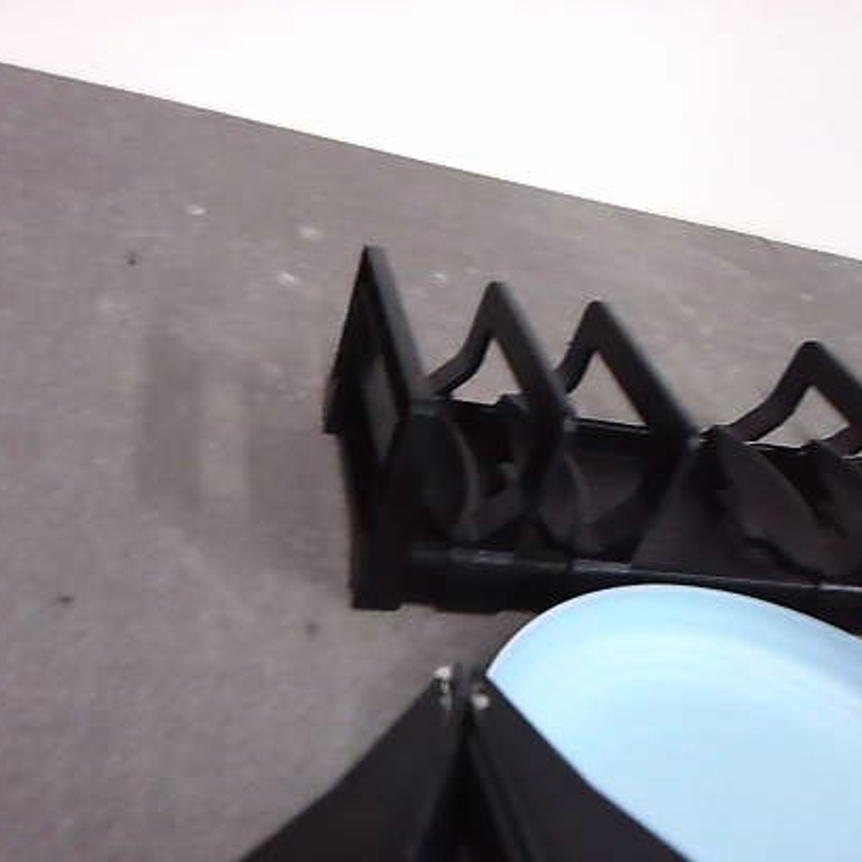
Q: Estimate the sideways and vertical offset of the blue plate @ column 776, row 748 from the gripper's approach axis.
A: 10.5 centimeters right; 11.6 centimeters down.
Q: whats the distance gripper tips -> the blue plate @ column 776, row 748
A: Approx. 22.3 centimeters.
